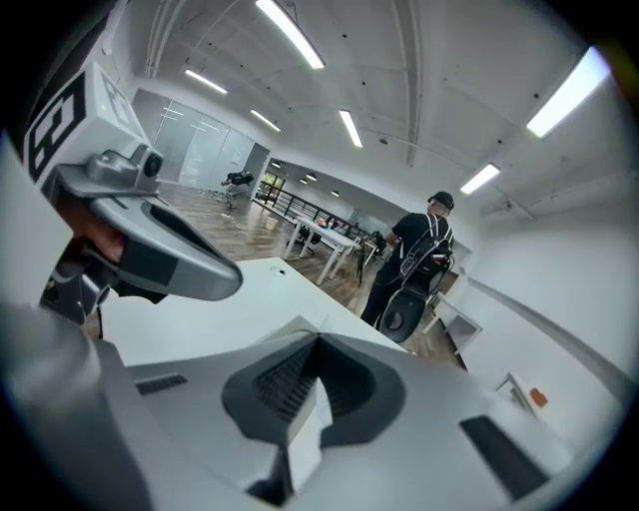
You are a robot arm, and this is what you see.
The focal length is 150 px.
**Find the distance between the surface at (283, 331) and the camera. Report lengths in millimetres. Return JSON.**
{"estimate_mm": 238}

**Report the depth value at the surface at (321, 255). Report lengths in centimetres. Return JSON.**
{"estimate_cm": 357.4}

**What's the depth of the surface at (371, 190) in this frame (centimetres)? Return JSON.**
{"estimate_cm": 401.3}

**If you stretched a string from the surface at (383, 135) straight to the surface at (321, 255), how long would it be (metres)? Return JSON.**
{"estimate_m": 2.980}

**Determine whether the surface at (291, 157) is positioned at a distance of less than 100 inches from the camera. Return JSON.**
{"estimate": false}

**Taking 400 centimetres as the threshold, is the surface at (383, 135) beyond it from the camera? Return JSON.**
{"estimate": false}

